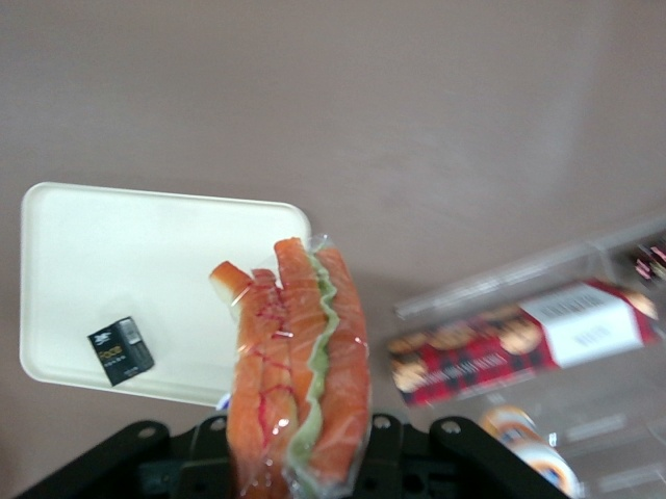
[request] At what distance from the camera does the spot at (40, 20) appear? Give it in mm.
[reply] 511 mm.
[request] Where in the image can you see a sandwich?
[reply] (302, 374)
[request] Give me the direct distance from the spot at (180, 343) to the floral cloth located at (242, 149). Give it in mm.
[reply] I can't tell, because I don't see any floral cloth.
